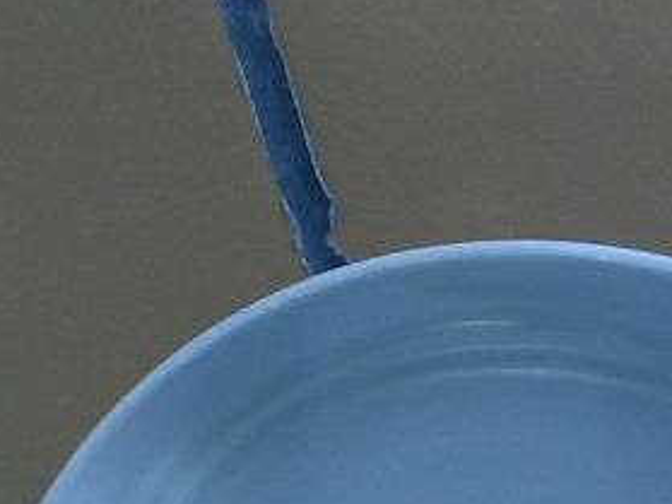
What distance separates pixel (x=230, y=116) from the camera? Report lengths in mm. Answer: 229 mm.
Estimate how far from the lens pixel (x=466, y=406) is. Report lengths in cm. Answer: 19.9 cm.
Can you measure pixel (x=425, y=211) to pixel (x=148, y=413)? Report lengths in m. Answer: 0.065 m.
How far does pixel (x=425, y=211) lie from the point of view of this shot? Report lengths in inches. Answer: 8.4 in.
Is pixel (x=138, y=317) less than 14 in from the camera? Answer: Yes.
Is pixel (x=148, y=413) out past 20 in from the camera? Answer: No.
